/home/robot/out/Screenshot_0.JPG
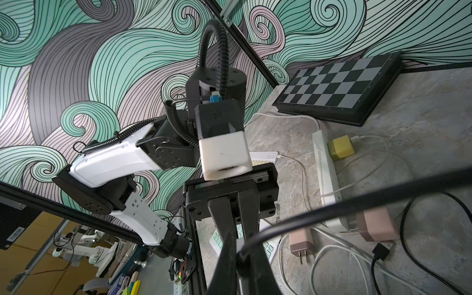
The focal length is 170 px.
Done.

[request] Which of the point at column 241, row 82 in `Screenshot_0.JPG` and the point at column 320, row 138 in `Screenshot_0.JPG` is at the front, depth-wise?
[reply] the point at column 241, row 82 in `Screenshot_0.JPG`
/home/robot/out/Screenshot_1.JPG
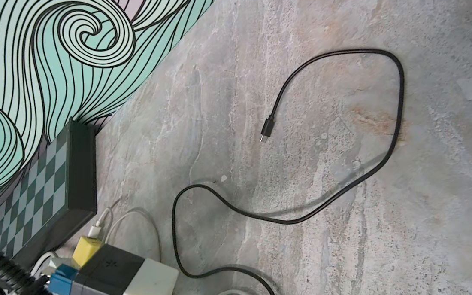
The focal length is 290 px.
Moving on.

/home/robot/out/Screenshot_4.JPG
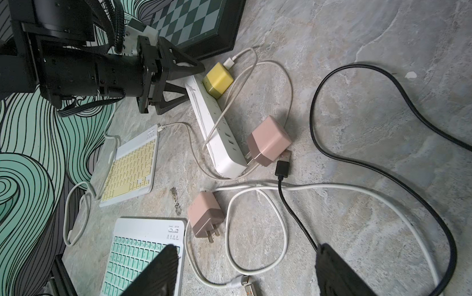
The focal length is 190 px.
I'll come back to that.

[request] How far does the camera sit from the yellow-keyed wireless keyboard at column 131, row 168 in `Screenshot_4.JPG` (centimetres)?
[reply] About 47.9cm.
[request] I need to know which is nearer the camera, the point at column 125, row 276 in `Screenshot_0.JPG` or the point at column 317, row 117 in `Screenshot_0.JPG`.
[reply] The point at column 317, row 117 in `Screenshot_0.JPG`, by the look of it.
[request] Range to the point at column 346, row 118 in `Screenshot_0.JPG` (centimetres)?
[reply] That's 40.8cm.
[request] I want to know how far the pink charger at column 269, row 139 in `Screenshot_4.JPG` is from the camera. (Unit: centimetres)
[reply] About 22.2cm from the camera.
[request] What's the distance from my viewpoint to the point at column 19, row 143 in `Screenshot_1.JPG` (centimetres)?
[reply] Approximately 60.6cm.
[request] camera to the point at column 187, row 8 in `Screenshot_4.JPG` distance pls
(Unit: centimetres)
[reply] Close to 44.7cm.
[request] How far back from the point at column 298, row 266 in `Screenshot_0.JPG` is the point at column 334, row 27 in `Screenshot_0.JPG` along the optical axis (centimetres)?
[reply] It's 13.8cm deeper.
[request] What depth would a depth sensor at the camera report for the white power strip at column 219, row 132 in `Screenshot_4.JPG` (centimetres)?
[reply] Roughly 26.3cm from the viewpoint.
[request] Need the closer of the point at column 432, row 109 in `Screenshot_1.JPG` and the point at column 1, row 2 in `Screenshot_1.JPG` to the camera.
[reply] The point at column 432, row 109 in `Screenshot_1.JPG`, it seems.
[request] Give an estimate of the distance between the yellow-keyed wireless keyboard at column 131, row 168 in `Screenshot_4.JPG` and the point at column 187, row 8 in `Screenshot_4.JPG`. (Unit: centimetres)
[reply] That's roughly 37.8cm.
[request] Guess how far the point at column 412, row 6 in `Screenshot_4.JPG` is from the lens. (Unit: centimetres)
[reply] Maybe 18.9cm.
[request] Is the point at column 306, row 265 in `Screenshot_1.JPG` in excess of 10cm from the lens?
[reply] Yep
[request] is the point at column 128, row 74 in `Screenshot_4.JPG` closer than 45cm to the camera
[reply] Yep
